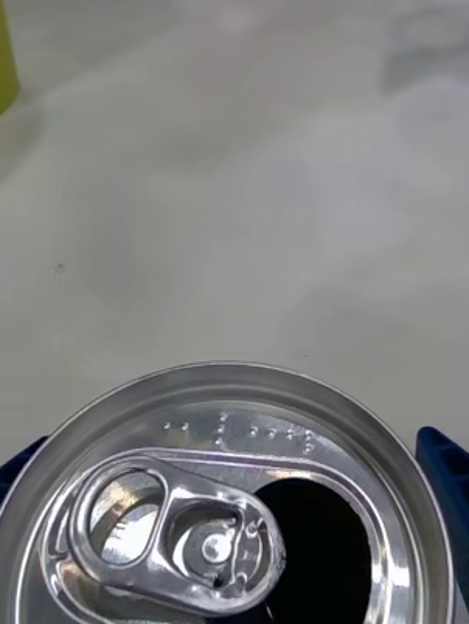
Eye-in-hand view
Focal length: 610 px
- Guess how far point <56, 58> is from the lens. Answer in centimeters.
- Point <56, 58> sits about 44.6 centimeters away.
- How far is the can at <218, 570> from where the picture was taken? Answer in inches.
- 2.7 inches from the camera.
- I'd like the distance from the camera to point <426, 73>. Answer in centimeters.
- It's roughly 39.3 centimeters from the lens.
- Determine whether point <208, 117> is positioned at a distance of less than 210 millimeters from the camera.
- No.
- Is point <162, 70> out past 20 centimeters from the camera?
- Yes.
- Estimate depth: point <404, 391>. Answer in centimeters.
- About 20.9 centimeters from the camera.
